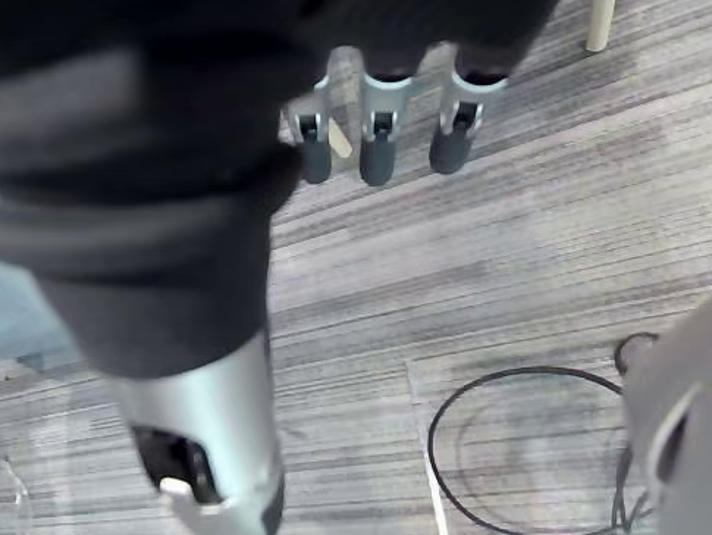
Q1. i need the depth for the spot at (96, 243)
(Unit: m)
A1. 0.052m

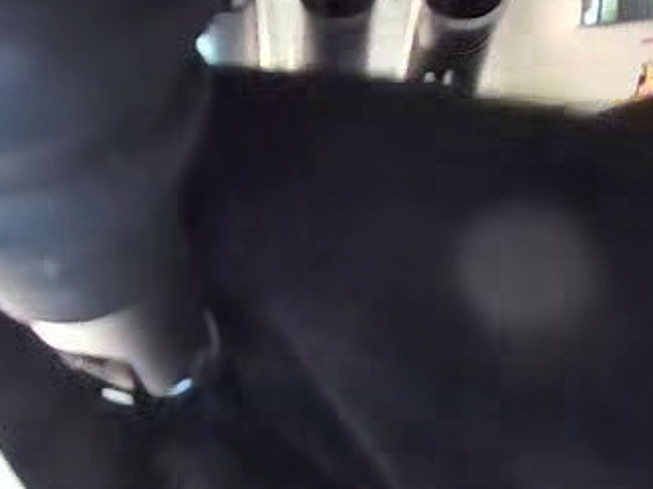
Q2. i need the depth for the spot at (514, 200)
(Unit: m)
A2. 0.096m

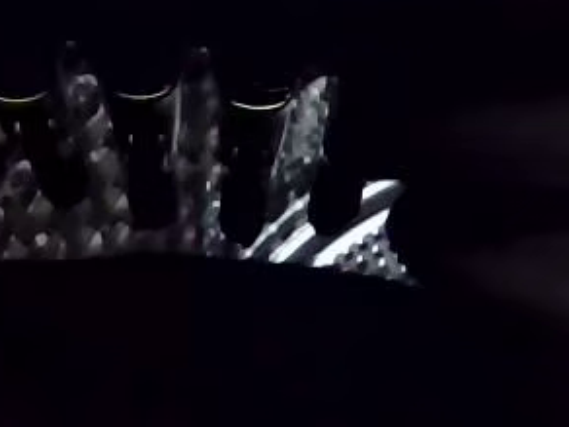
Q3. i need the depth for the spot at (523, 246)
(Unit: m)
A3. 0.063m

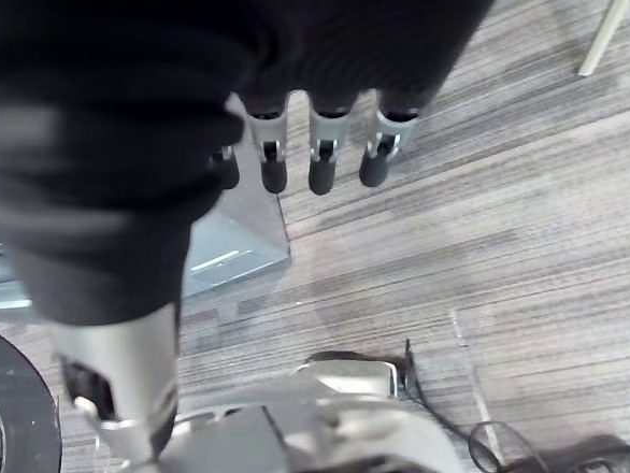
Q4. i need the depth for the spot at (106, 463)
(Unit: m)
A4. 0.685m

